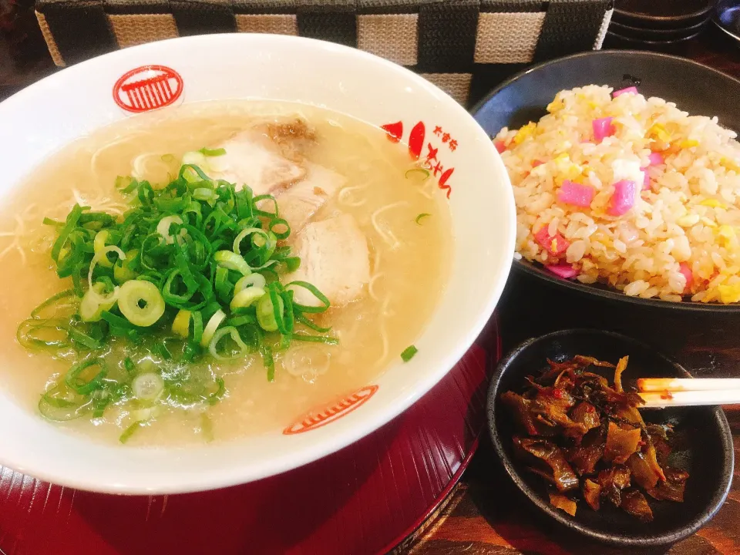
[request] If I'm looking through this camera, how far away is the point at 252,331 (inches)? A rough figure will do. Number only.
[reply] 10
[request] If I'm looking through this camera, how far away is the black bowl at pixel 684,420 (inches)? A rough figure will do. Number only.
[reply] 10
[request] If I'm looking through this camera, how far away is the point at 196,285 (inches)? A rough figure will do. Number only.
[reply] 9
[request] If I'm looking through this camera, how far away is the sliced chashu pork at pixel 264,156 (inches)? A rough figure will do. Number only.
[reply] 12
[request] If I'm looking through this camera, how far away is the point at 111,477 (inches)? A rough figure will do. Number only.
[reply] 7
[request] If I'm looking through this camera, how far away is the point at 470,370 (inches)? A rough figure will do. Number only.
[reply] 11
